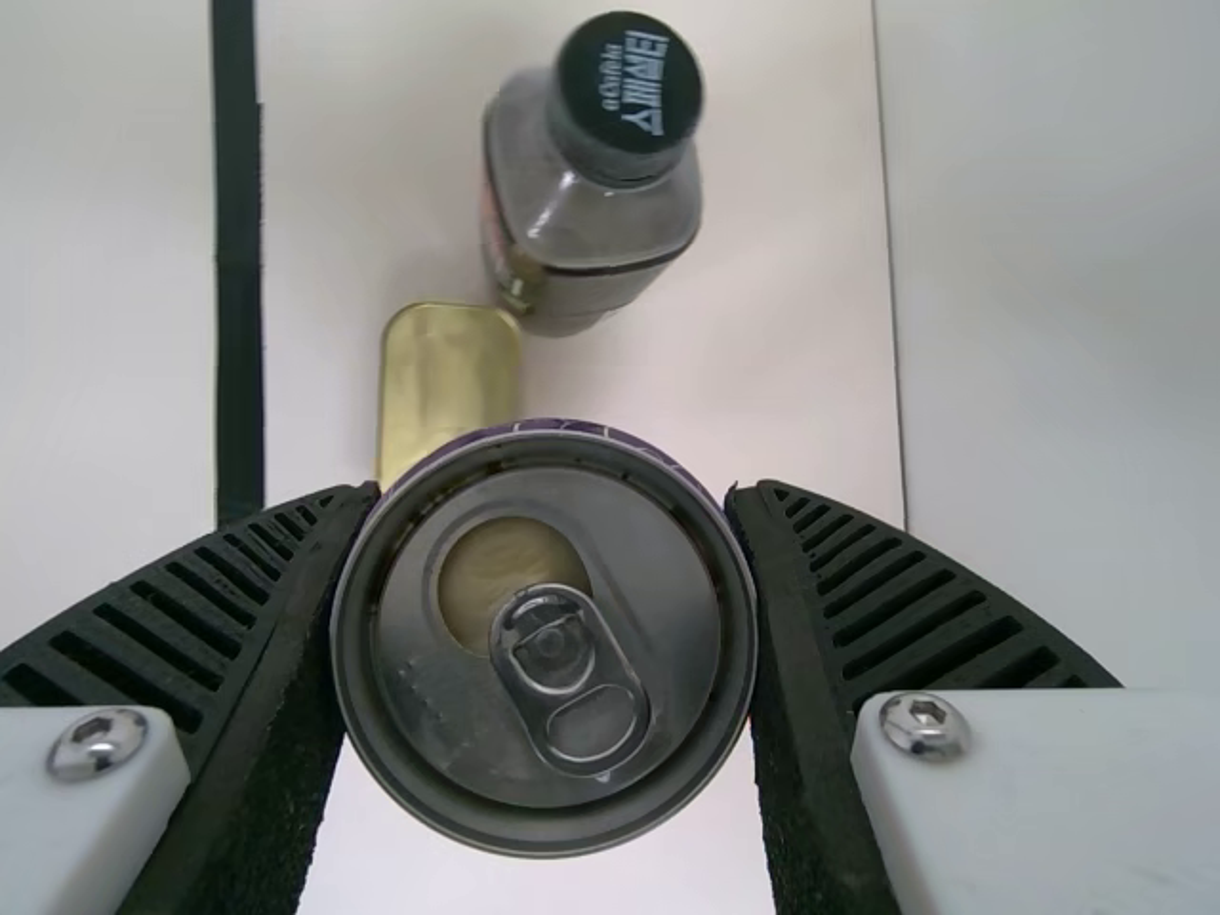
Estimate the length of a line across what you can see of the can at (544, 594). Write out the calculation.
Real size ≈ 5.5 cm
Opposite edges: (544, 420), (544, 856)
Apparent size = 856 - 420 = 436 px
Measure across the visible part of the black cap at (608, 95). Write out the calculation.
Real size ≈ 3.8 cm
Opposite edges: (554, 86), (700, 111)
Apparent size = √((700 - 554)² + (111 - 86)²) = 148 px
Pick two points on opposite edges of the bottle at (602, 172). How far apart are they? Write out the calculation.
Real size ≈ 6.4 cm
Opposite edges: (487, 170), (699, 174)
Apparent size = √((699 - 487)² + (174 - 170)²) = 212 px
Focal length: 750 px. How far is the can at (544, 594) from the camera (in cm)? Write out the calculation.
Depth = focal length · real size / apparent size = 750 · 5.5 / 436 = 9.5 cm
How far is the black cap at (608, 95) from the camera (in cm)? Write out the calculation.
Depth = focal length · real size / apparent size = 750 · 3.8 / 148 = 19.3 cm
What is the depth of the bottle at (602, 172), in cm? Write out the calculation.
Depth = focal length · real size / apparent size = 750 · 6.4 / 212 = 22.6 cm
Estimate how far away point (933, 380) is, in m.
0.358
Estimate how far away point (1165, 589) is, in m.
0.245
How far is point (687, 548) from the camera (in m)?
0.100
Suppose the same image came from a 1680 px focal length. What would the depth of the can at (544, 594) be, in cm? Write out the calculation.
Depth = focal length · real size / apparent size = 1680 · 5.5 / 436 = 21.2 cm
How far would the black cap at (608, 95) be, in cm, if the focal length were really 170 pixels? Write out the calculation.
Depth = focal length · real size / apparent size = 170 · 3.8 / 148 = 4.4 cm
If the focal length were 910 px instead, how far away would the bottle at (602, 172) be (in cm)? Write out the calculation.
Depth = focal length · real size / apparent size = 910 · 6.4 / 212 = 27.5 cm
